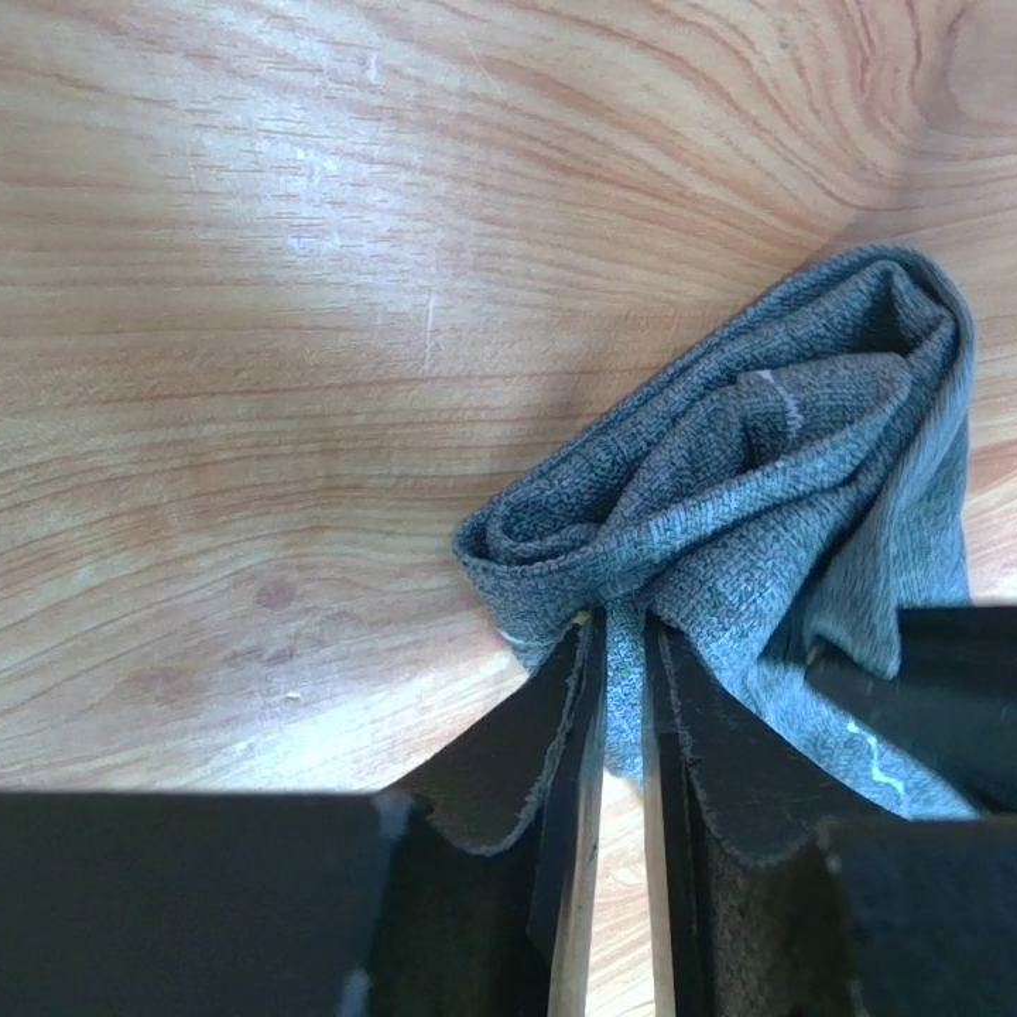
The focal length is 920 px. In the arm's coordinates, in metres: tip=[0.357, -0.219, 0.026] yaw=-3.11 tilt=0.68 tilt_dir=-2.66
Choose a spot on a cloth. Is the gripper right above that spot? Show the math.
Cloth: pixel (745, 510)
Where the gripper would land: (567, 580)
Gap right in the image ≈ 0.017 m
Gap up in the image ≈ 0.021 m
Image right, in the arm's axes = (cos(yaw), sin(yaw)) = (cos(-3.11), sin(-3.11)) = (-1.000, -0.032)
Image up, in the arm's axes = (-sin(yaw), cos(yaw)) = (0.032, -1.000)
Move = gap right · image right + gap up · image up = 0.017 · (-1.000, -0.032) + 0.021 · (0.032, -1.000) = (-0.016, -0.022) m
Target = tip + move = (0.357, -0.219) + (-0.016, -0.022) = (0.341, -0.241) m
Length of the move = √((-0.016)² + (-0.022)²) = 0.027 m
Lined up (within 0.02 m)? 0.027 ≥ 0.02, so no
